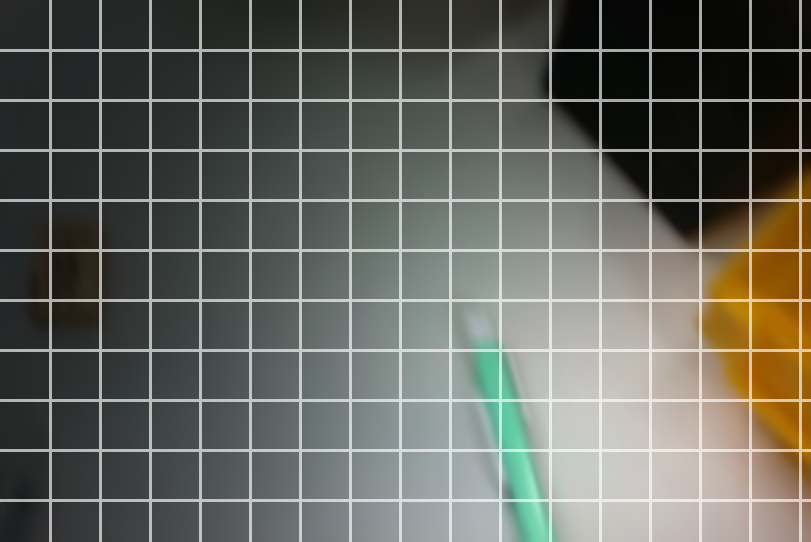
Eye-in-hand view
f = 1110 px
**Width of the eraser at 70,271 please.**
0.9 inches

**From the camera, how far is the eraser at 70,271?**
13.3 inches

